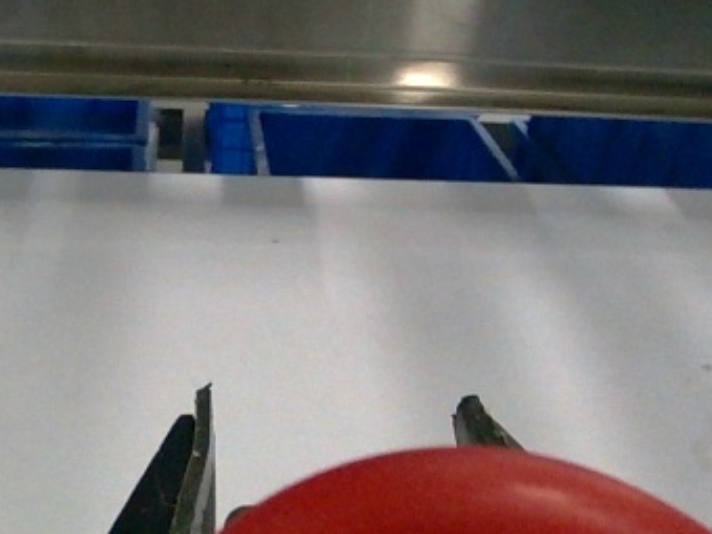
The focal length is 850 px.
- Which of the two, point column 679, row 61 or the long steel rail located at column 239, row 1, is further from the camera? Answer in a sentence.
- Of the pair point column 679, row 61 and the long steel rail located at column 239, row 1, the one farther out is point column 679, row 61.
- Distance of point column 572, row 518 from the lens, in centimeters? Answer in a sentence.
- The distance from the camera to point column 572, row 518 is 9 centimeters.
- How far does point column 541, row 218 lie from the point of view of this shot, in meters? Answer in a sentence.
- Measured from the camera, point column 541, row 218 is 0.61 meters away.
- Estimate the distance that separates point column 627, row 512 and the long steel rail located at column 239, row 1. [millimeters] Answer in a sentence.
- From point column 627, row 512 to the long steel rail located at column 239, row 1 it is 428 millimeters.
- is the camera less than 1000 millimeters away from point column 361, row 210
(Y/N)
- Y.
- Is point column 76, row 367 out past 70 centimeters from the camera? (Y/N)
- N.
